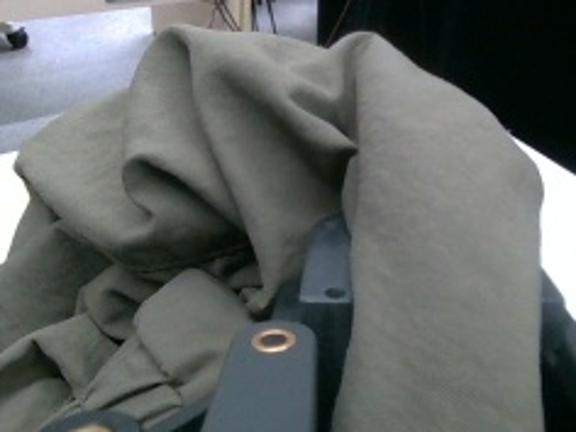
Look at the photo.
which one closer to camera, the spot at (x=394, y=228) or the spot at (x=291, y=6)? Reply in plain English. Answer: The closer one is the spot at (x=394, y=228).
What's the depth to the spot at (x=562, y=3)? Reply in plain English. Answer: The camera is 113.1 centimeters from the spot at (x=562, y=3).
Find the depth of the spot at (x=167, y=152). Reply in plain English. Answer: Around 14.5 centimeters.
